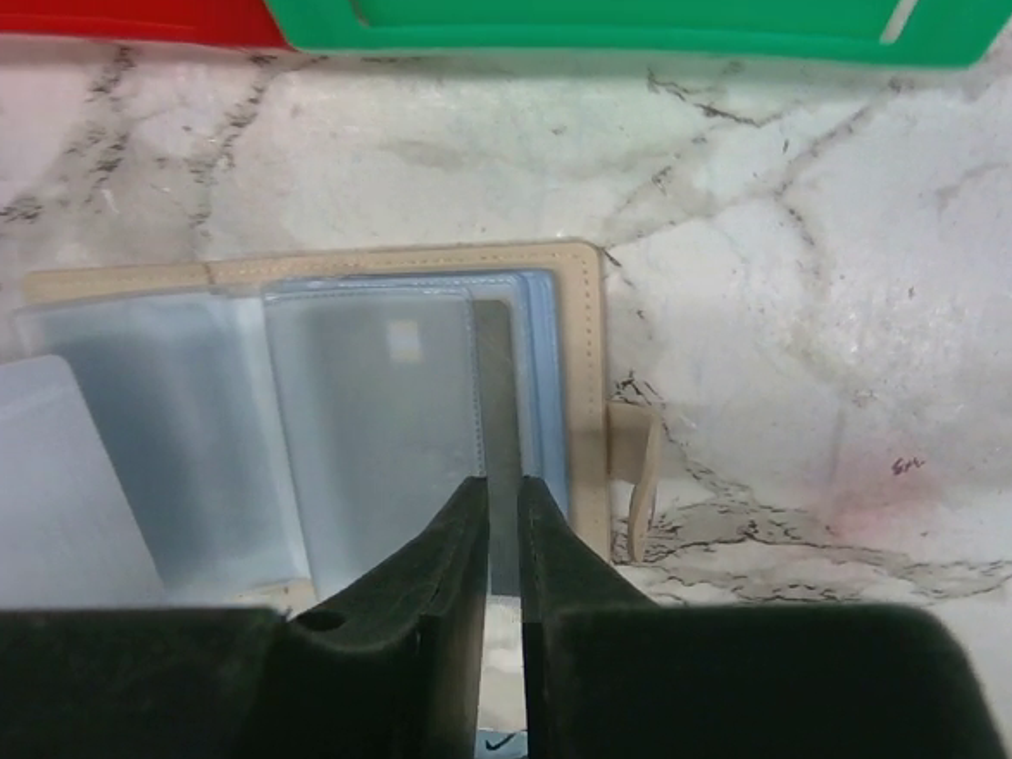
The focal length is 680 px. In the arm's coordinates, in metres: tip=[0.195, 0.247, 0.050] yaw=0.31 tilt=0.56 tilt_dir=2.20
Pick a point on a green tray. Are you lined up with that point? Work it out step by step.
Green tray: at (897, 26)
Spot straight below the gripper: (528, 447)
Error right in the image ~ 0.065 m
Error up in the image ~ 0.089 m
Image right, in the arm's axes = (cos(yaw), sin(yaw)) = (cos(0.31), sin(0.31)) = (0.952, 0.305)
Image up, in the arm's axes = (-sin(yaw), cos(yaw)) = (-0.305, 0.952)
Move = error right * image right + error up * image up = 0.065 * (0.952, 0.305) + 0.089 * (-0.305, 0.952) = (0.035, 0.105) m
New position = tip + move = (0.195, 0.247) + (0.035, 0.105) = (0.230, 0.352) m
Distance to move = sqrt(0.035**2 + 0.105**2) = 0.111 m
Lined up (within 0.02 m)? 0.111 >= 0.02, so no
